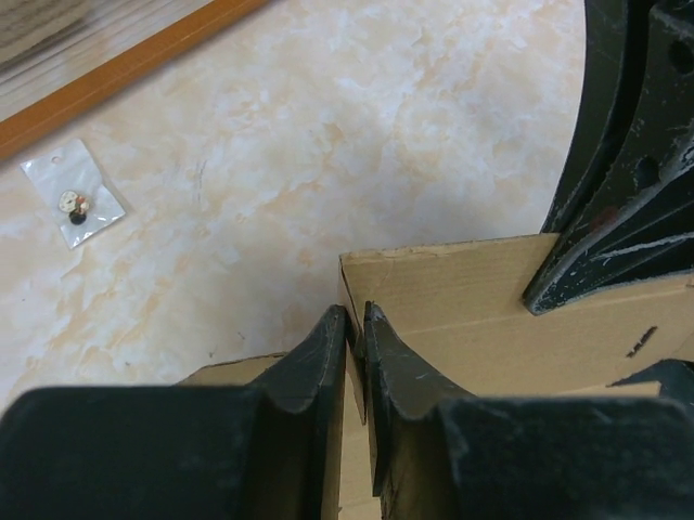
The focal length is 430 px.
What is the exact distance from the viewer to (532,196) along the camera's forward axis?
1.210ft

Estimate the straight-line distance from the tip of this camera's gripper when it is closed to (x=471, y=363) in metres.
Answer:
0.082

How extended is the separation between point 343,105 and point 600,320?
26.2 centimetres

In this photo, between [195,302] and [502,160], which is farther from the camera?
[502,160]

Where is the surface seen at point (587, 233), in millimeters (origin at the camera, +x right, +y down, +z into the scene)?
(78, -9, 140)

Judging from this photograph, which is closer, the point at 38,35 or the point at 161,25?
the point at 38,35

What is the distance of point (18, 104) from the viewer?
0.310 meters

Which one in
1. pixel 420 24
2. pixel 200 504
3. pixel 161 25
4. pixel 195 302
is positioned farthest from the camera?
pixel 420 24

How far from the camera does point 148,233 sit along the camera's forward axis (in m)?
0.309

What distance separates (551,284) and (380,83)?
0.279 meters

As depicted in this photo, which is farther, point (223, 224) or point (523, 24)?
point (523, 24)

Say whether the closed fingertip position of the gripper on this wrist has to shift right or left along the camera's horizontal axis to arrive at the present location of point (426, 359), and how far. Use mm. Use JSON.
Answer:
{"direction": "right", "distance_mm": 32}

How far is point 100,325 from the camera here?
0.939 feet

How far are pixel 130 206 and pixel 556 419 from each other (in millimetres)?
337

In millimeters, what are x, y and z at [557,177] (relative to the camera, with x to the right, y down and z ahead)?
(185, -75, 379)

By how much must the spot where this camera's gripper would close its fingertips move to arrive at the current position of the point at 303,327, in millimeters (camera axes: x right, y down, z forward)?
(-37, 29, 158)

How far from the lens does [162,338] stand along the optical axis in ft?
0.952

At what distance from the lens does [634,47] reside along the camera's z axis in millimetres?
109

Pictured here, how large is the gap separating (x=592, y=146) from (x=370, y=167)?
23.0cm

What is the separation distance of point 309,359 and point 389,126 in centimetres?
30.8

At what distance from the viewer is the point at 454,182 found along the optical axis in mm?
361

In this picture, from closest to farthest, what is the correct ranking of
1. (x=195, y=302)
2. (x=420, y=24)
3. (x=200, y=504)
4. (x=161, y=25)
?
(x=200, y=504), (x=195, y=302), (x=161, y=25), (x=420, y=24)

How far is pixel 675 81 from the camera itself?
99mm

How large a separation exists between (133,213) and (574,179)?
29.0 cm

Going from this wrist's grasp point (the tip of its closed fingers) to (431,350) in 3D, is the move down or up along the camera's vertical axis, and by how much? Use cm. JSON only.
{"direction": "down", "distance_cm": 2.0}

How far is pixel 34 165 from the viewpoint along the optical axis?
0.308 metres

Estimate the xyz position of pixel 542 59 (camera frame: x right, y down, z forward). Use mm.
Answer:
(189, -200, 417)
